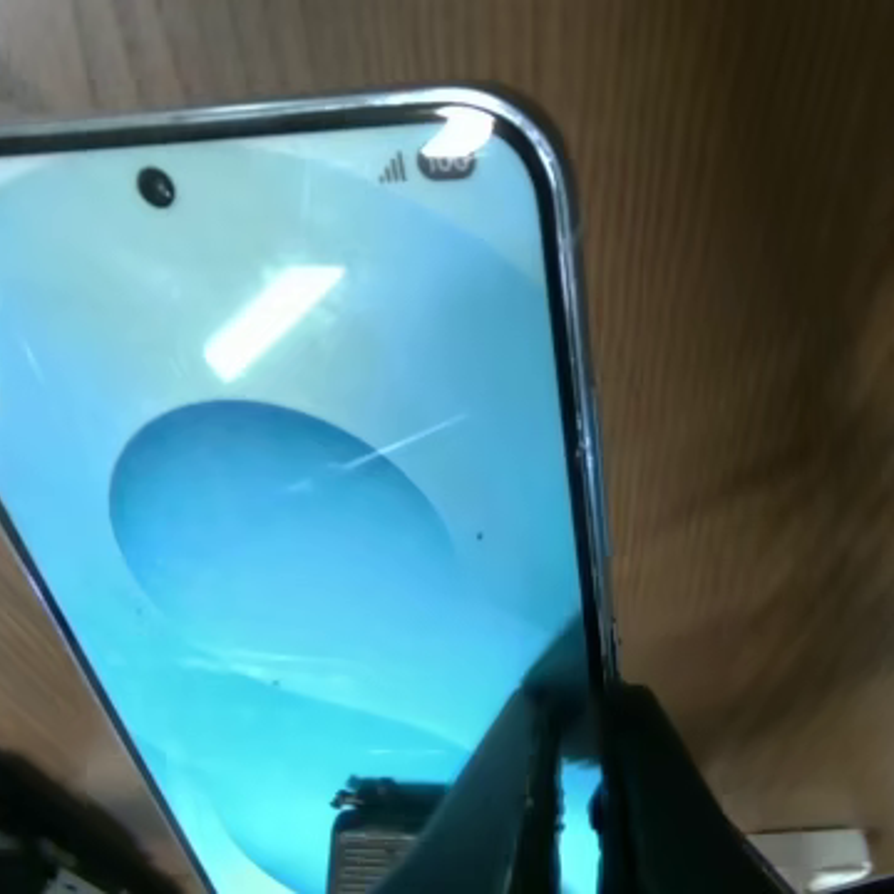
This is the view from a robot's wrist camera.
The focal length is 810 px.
Operator: To aim at the phone at 229,309, where should the TCP go, across and up or down? Don't use digits.
Robot: Left thirty millimetres; up fifty-one millimetres.
